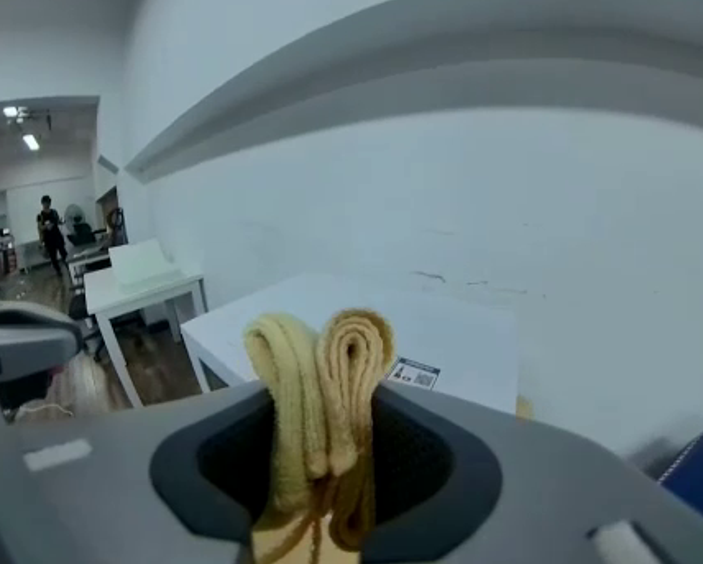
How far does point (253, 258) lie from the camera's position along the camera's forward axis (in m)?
0.894

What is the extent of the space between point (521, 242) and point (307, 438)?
1.603 feet

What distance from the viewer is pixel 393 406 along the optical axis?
0.266 ft

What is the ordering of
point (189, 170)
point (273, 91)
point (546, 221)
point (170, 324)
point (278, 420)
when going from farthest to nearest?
point (170, 324)
point (189, 170)
point (273, 91)
point (546, 221)
point (278, 420)

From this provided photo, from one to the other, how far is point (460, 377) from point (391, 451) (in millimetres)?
192

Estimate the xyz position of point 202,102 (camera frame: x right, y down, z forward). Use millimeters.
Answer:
(-473, -574, 597)

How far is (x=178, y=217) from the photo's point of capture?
4.176 ft

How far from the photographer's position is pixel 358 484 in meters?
0.083

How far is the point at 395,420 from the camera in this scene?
80 mm

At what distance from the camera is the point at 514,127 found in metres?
0.357

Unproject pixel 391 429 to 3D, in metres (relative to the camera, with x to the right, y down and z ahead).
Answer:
(0.015, 0.052, 0.082)

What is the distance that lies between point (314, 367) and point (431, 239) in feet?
1.567

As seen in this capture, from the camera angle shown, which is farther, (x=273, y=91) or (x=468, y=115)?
(x=273, y=91)

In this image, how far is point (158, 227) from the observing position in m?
1.565

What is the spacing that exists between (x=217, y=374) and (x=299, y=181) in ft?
1.826

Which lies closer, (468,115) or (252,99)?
(468,115)

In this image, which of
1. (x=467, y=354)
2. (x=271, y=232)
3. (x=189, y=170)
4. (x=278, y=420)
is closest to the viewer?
(x=278, y=420)

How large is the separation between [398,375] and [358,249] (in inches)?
16.30

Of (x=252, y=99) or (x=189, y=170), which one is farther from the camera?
(x=189, y=170)

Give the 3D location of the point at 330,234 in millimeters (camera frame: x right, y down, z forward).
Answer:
(-55, -129, 657)

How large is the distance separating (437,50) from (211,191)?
1011 mm

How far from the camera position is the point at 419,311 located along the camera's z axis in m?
0.384

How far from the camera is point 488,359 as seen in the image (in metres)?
0.266
